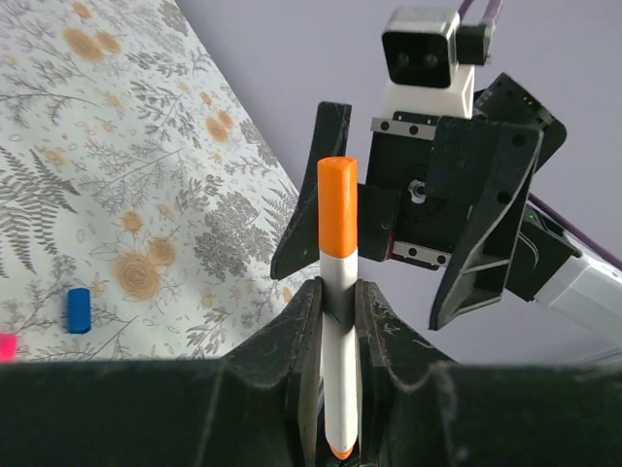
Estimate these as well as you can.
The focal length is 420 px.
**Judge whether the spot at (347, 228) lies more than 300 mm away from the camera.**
no

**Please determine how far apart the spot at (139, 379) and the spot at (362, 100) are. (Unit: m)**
0.668 m

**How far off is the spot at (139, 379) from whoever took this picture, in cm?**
3.4 cm

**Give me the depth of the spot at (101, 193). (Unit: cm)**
39.8 cm

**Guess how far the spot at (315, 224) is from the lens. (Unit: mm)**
255 mm

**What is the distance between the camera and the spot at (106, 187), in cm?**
40.7 cm

